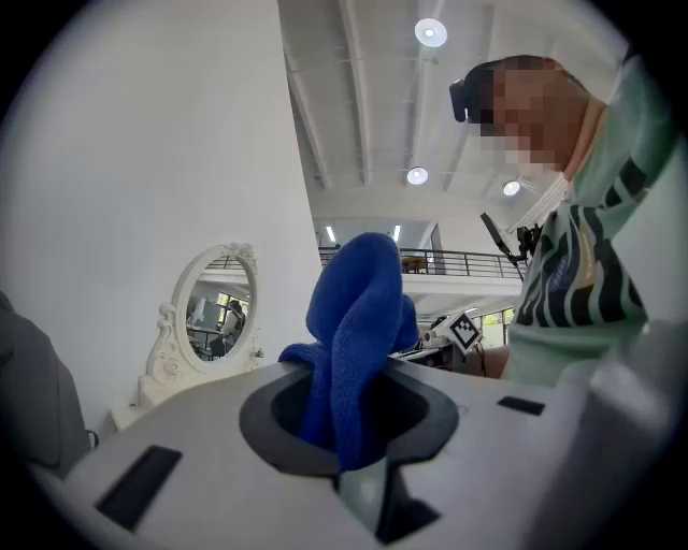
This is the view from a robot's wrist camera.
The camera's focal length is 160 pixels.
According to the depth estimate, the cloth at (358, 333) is 0.08 m from the camera.
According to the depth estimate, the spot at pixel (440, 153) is 3.84 m from the camera.
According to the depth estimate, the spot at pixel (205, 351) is 0.61 m from the camera.
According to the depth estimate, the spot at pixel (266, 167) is 0.95 m from the camera.
